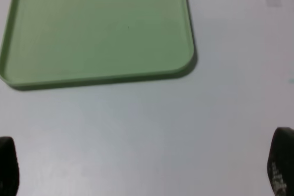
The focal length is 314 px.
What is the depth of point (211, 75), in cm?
39.5
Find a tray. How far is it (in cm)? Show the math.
Position in the image: (96, 19)
Edge pixels: (7, 21), (191, 21)
Apparent size = 191 - 7 = 184 px
Actual size ~ 26.3 cm
Distance from the camera = focal length * actual size / apparent size = 314 * 26.3 / 184 = 44.9 cm
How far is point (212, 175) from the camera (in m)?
0.333
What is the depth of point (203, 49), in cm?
41.5
